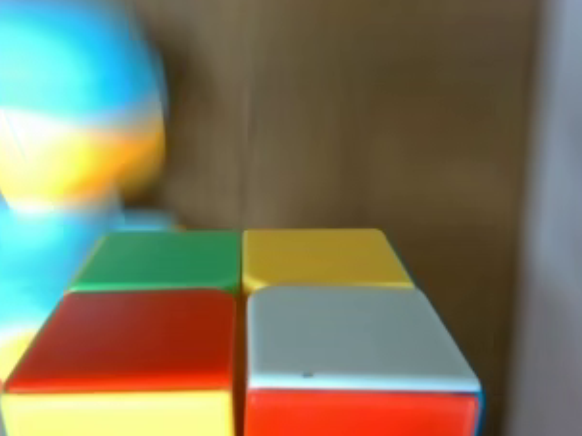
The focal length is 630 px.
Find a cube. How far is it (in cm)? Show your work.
Pixel: (118, 413)
Opposite edges: (6, 432), (233, 430)
Size in the image = √((233 - 6)² + (432 - 430)²) = 227 px
Physical size ≈ 2.4 cm
Depth = focal length · physical size / size in the image = 630 · 2.4 / 227 = 6.7 cm
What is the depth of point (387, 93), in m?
0.175
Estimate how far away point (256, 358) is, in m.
0.069
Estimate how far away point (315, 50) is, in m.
0.172
